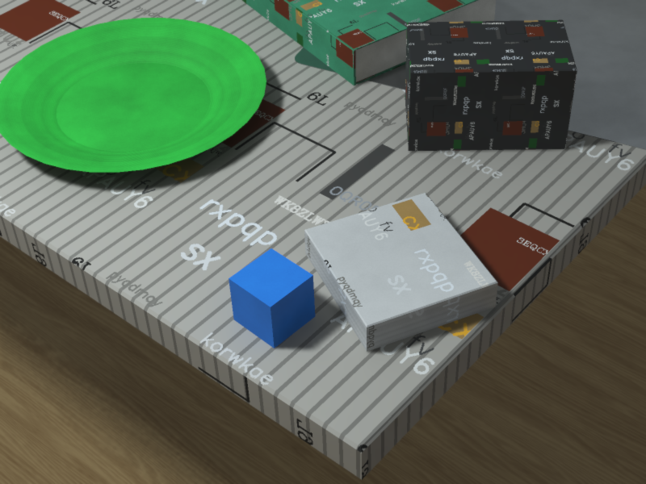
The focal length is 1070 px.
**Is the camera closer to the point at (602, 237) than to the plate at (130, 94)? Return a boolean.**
False

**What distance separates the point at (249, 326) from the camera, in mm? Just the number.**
665

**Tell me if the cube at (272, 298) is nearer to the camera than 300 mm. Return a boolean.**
False

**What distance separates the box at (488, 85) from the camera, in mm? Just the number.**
757

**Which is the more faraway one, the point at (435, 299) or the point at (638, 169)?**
point at (638, 169)

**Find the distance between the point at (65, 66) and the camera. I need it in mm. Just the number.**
881

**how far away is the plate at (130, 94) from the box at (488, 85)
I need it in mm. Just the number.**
291

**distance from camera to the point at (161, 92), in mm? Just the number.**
860

